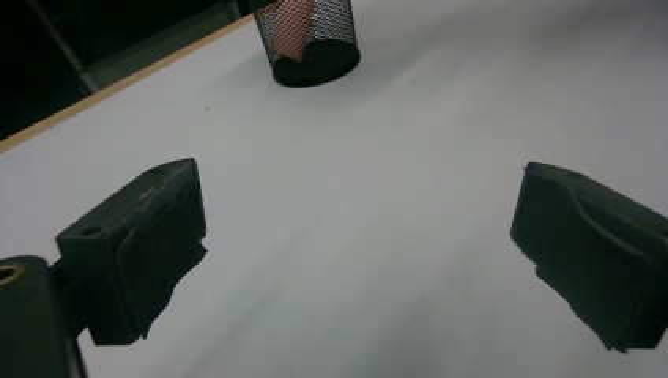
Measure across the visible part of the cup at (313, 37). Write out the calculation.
Actual size: about 8.3 cm
Endpoints: (263, 46), (354, 30)
Apparent size = sqrt((354 - 263)^2 + (46 - 30)^2) = 92 px
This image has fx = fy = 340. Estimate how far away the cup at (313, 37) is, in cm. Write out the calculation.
Depth = focal length * actual size / apparent size = 340 * 8.3 / 92 = 30.7 cm
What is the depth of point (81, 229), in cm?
6.5
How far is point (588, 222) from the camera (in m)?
0.068
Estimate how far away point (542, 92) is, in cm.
22.8
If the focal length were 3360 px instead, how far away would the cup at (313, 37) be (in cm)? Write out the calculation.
Depth = focal length * actual size / apparent size = 3360 * 8.3 / 92 = 303.1 cm
